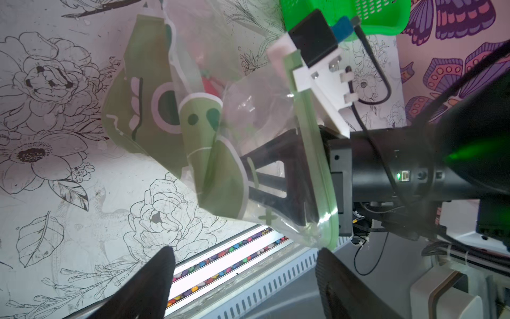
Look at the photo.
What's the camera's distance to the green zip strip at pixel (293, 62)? 12.4 centimetres.
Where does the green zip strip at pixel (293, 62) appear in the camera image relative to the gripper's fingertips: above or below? Above.
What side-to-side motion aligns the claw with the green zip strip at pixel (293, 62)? 3.2 centimetres right.
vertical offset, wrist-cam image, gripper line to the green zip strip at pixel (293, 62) 8.6 centimetres up.
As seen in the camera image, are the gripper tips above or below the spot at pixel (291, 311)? Above.
